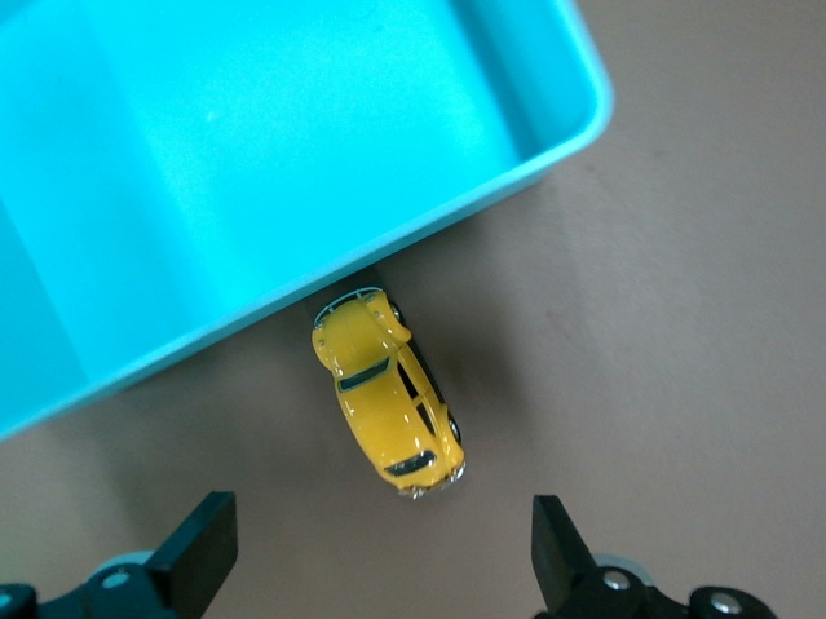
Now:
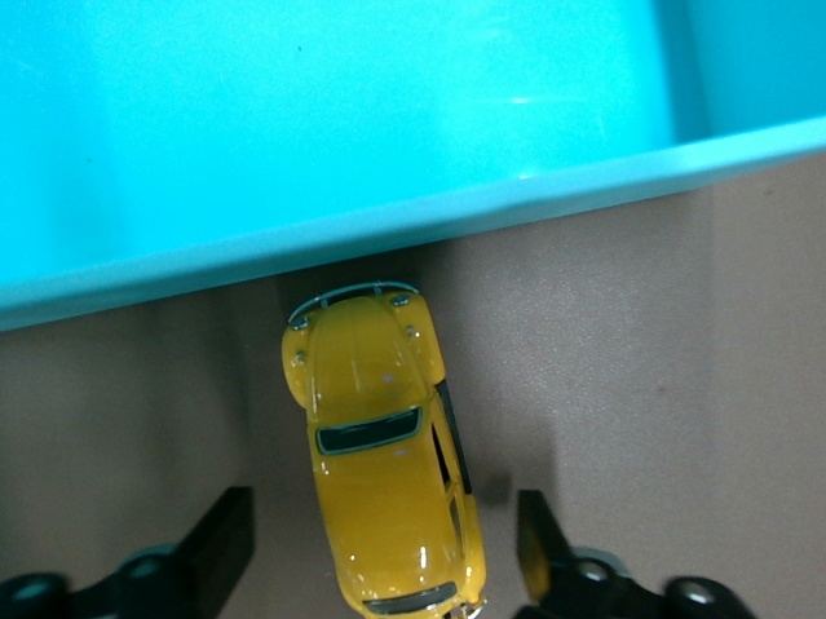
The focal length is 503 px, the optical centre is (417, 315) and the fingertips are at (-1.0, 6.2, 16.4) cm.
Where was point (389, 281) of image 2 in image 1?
[364, 287]
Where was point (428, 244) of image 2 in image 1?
[376, 262]
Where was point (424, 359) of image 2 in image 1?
[387, 329]
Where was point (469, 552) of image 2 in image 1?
[441, 434]
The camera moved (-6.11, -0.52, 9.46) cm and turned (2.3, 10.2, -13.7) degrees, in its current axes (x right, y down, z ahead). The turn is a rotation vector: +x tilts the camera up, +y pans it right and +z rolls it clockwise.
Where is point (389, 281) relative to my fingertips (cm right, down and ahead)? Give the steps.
In image 1: (364, 287)
Lens distortion: small
With the camera's turn undone = (364, 287) rotated by (-2.3, -10.2, 13.7) degrees = (278, 283)
Parallax in x = 278 - 389 = -111 px
Pixels from centre = 278 - 417 = -139 px
Depth = (focal length × move right - pixels from centre × move ahead) / parallax = (503 × (-6.11) - (-139) × 9.46) / (-111) = (-3073.33 - (-1314.94)) / (-111) = -1758.39 / (-111) = 15.8 cm
Right of the camera = (x - centre x) × depth / focal length = (389 - 417) × 15.8 / 503 = -0.9 cm
Down from the camera = (y - centre y) × depth / focal length = (281 - 315) × 15.8 / 503 = -1.1 cm
From the fingertips = (right, down, depth) - fingertips = (-0.9, -1.1, 15.8) - (-1.0, 6.2, 16.4) = (0.1, -7.3, -0.6) cm
If I closed now, would that point be between the fingertips? no
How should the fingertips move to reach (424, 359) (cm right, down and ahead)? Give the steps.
In image 1: (387, 329)
Lens distortion: small
With the camera's turn undone = (387, 329) rotated by (-2.3, -10.2, 13.7) degrees = (291, 331)
Parallax in x = 291 - 424 = -133 px
Pixels from centre = 291 - 417 = -126 px
Depth = (focal length × move right - pixels from centre × move ahead) / parallax = (503 × (-6.11) - (-126) × 9.46) / (-133) = (-3073.33 - (-1191.96)) / (-133) = -1881.37 / (-133) = 14.1 cm
Right of the camera = (x - centre x) × depth / focal length = (424 - 417) × 14.1 / 503 = 0.2 cm
Down from the camera = (y - centre y) × depth / focal length = (359 - 315) × 14.1 / 503 = 1.2 cm
From the fingertips = (right, down, depth) - fingertips = (0.2, 1.2, 14.1) - (-1.0, 6.2, 16.4) = (1.2, -5.0, -2.3) cm
If I closed now, would that point be between the fingertips? no
